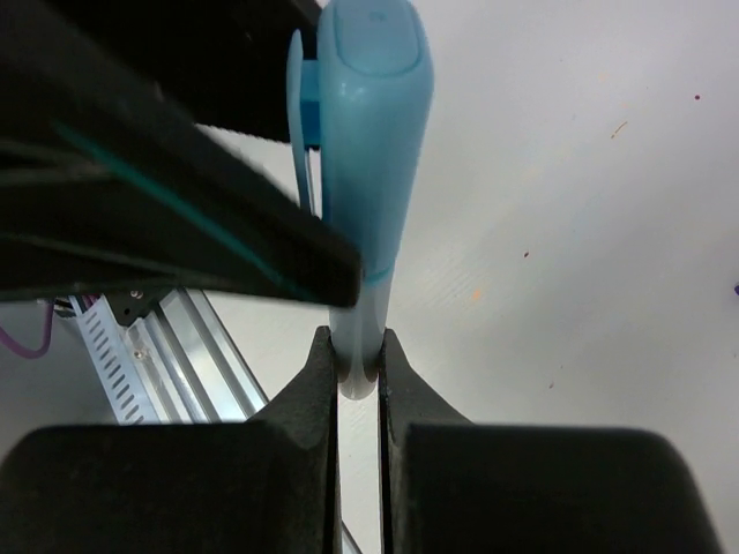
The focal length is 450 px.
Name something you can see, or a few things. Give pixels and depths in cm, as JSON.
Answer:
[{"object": "whitish barrel", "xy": [360, 329], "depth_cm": 10.4}]

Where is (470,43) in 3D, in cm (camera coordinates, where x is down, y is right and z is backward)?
(-17.7, 7.8, -33.8)

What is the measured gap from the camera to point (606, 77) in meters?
0.293

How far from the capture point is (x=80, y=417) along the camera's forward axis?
1.336 ft

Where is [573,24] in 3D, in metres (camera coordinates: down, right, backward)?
(-0.176, 0.143, -0.310)

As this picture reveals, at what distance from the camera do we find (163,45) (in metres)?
0.079

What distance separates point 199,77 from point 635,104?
0.292 m

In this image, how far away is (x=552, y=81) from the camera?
0.307 m

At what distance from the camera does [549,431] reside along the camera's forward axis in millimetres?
35

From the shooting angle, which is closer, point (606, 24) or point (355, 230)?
point (355, 230)

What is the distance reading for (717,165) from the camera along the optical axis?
0.257m

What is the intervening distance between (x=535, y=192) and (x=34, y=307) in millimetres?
497

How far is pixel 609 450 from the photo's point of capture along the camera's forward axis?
3.3 centimetres

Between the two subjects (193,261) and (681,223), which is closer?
(193,261)

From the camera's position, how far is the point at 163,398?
373 mm

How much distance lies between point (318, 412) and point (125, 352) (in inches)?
15.01

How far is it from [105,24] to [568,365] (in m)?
0.266

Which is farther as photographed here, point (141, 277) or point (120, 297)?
point (120, 297)
